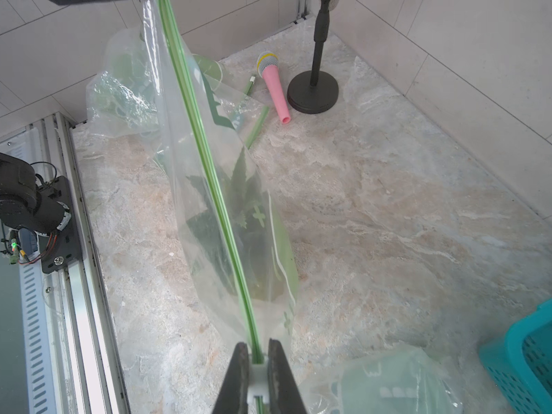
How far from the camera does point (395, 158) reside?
490 mm

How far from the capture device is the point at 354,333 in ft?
1.167

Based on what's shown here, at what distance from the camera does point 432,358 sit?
340 mm

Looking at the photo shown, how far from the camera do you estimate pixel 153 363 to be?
1.112 feet

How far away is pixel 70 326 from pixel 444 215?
0.676 m

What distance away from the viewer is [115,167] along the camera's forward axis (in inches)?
19.68

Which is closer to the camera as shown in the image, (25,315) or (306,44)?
(25,315)

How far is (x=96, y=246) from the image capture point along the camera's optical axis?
0.423 metres

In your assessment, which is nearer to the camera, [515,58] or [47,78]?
[515,58]

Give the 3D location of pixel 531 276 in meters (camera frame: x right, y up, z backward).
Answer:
(0.390, -0.100, -0.387)

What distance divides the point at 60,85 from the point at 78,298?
505 mm

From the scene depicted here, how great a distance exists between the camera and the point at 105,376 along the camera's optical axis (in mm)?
330

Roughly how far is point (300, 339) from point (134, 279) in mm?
304

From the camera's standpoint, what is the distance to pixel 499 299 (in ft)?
1.224

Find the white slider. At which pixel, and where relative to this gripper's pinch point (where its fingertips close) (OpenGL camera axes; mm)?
[258, 376], offset (1, 0, 14)

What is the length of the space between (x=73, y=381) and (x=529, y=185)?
79.9 cm

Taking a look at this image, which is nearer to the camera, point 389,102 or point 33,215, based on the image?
point 33,215

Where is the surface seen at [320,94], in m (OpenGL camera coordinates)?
(0.097, 0.237, -0.550)

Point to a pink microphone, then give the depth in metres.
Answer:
(273,85), 0.540 metres
